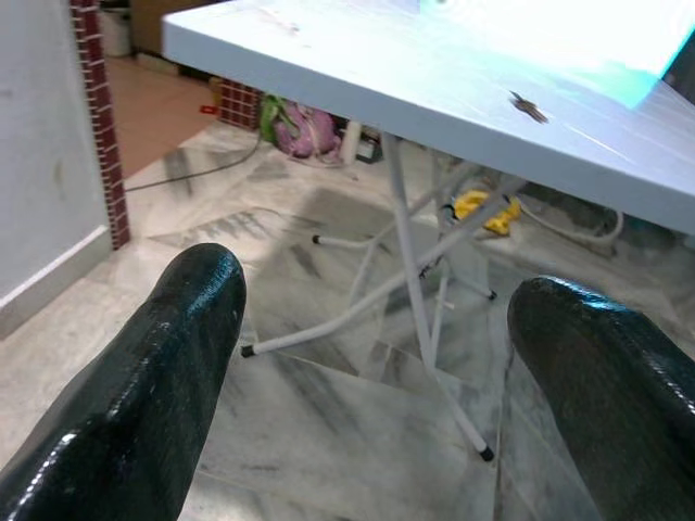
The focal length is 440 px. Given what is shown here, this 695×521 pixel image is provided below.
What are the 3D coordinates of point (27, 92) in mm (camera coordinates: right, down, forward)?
(-605, -313, 810)

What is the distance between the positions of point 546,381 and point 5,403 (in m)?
1.020

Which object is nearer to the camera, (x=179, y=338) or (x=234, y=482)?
(x=179, y=338)

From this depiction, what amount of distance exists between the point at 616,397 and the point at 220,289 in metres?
0.072

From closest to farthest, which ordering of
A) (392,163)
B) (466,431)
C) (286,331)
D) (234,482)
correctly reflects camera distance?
(392,163), (234,482), (466,431), (286,331)

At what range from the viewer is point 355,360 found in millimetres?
1057

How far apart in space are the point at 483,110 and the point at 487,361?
83.5 cm

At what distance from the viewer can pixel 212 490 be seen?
79.1cm

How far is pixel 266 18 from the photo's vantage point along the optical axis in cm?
54.2

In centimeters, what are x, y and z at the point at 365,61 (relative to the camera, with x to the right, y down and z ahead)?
(1.5, -22.8, 49.9)

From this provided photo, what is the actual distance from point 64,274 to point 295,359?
567 mm

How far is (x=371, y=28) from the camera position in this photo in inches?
24.32

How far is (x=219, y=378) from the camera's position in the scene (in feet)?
0.291

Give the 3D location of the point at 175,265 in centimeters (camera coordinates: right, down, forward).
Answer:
(-3.7, 0.1, 9.2)

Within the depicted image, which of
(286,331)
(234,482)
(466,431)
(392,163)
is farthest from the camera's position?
(286,331)

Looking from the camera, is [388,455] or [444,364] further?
[444,364]

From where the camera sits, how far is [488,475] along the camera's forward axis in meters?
0.917

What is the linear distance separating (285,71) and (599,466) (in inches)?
18.01

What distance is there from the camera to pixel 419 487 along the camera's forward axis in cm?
87.0

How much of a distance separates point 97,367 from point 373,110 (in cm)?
42.7

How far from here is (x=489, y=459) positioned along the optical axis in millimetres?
934

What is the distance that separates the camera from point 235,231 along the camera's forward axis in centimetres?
131.7

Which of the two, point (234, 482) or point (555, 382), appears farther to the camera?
point (234, 482)
